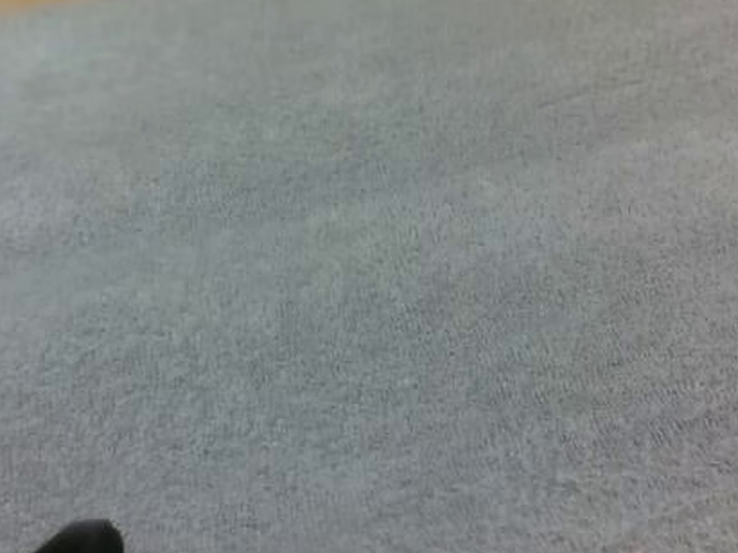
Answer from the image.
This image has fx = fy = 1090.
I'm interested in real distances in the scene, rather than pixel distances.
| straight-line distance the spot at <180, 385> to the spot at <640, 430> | 14.7 cm |
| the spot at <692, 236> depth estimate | 38.4 cm |
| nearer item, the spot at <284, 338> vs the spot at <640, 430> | the spot at <640, 430> |
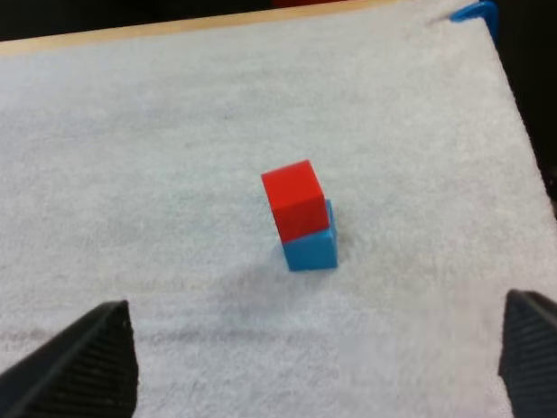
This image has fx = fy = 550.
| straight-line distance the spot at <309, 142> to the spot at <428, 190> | 13.4 cm |
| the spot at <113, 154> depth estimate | 59.2 cm |
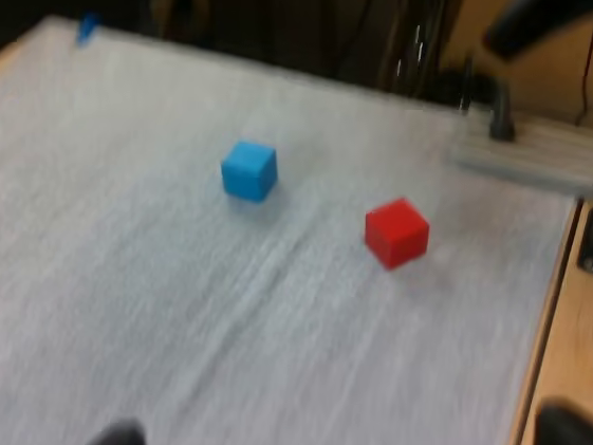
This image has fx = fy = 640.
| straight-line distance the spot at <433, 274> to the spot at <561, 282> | 9.8 cm |
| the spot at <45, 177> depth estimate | 64.3 cm |
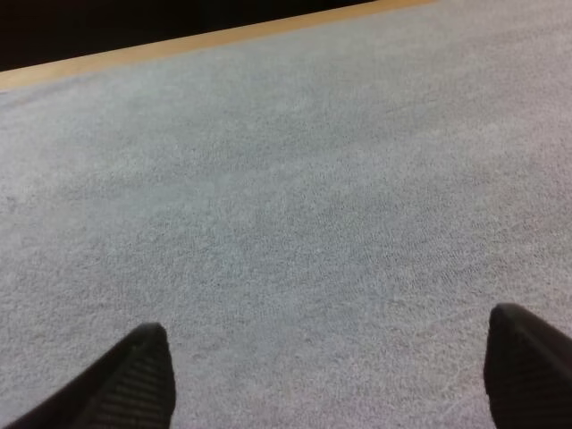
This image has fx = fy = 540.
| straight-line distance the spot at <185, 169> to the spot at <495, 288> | 24.6 cm |
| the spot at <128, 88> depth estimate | 53.4 cm |
